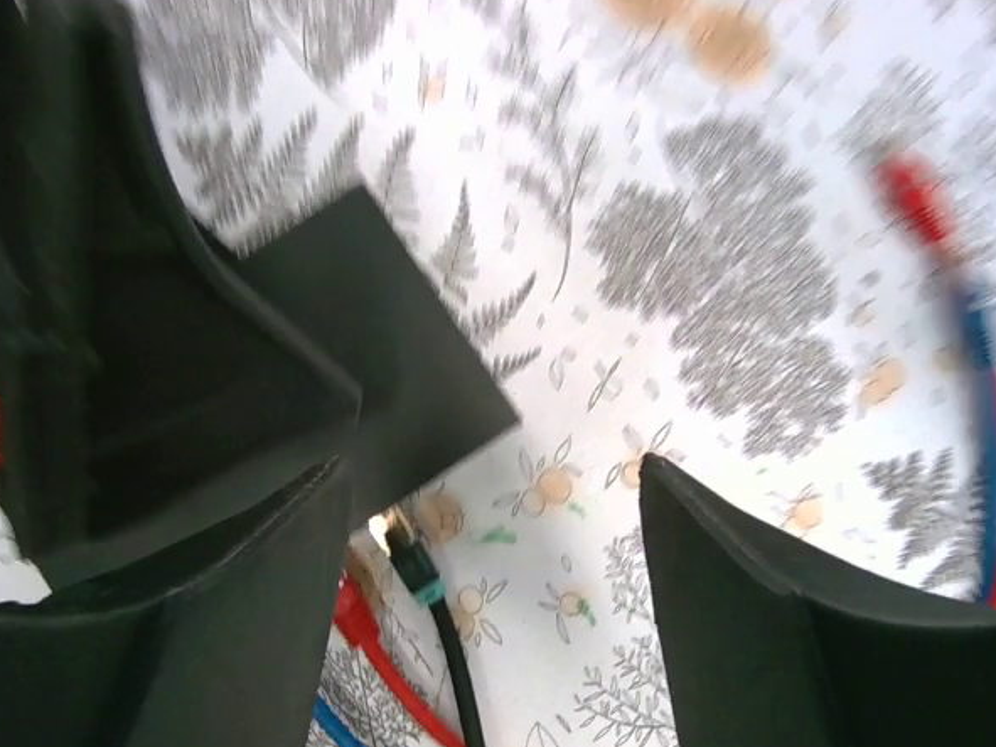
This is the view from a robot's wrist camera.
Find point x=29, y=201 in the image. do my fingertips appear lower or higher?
Lower.
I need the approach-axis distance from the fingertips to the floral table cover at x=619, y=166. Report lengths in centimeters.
~14.4cm.
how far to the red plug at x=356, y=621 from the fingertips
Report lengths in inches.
~4.2in.
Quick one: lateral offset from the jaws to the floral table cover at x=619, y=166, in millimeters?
Right: 45mm.
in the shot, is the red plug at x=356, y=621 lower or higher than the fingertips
Lower.
